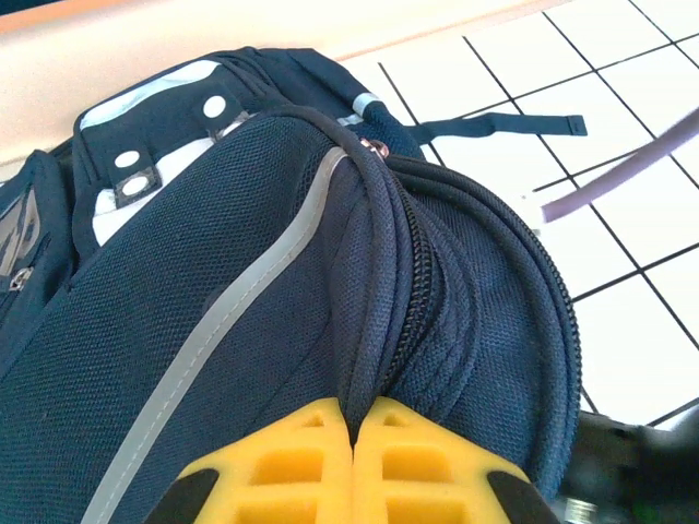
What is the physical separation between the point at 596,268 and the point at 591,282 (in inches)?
0.58

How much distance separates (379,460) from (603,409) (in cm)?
31.0

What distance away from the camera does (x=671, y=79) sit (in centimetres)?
43.6

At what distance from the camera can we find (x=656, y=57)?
448 mm

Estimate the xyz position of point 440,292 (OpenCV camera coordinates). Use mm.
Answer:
(20, 6, 94)

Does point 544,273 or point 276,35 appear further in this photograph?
point 276,35

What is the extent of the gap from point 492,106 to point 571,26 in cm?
15.3

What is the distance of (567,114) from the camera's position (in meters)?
0.419

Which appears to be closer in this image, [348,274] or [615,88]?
[348,274]

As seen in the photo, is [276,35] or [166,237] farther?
[276,35]

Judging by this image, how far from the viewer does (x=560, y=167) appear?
394 mm

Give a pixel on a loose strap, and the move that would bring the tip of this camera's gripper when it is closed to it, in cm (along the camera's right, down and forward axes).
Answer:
(501, 123), offset (14.7, -16.9, 31.9)

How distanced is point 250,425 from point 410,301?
67 millimetres

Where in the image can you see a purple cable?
(623, 175)

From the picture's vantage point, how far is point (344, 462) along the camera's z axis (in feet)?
0.218

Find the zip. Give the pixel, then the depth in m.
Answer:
(411, 318), 0.090 m

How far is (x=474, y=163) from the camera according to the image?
15.59 inches

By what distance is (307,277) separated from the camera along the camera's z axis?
0.121 metres

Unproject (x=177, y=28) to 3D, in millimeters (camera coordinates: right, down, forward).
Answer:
(-147, -204, 370)

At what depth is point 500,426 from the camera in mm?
92
